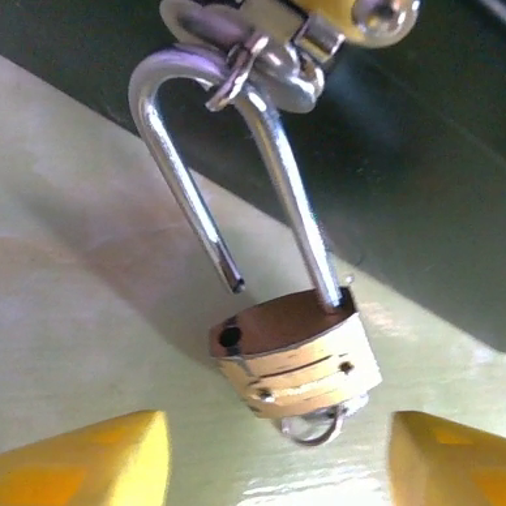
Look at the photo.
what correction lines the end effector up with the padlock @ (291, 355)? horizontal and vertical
0.2 cm right, 1.4 cm up
